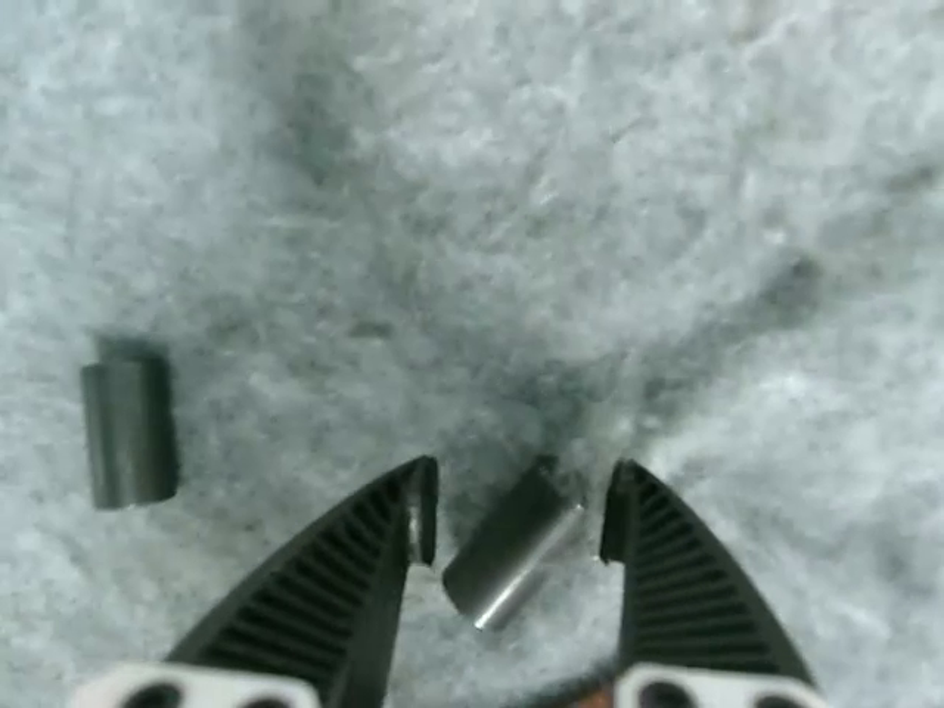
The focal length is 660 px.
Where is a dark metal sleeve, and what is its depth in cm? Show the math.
Location: (509, 564)
Edges: (461, 612), (555, 487)
Apparent size = sqrt((555 - 461)^2 + (612 - 487)^2) = 156 px
Real size: about 3.2 cm
Distance from the camera = focal length * real size / apparent size = 660 * 3.2 / 156 = 13.5 cm
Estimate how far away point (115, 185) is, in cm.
16.4
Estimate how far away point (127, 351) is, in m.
0.17
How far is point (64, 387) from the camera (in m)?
0.17
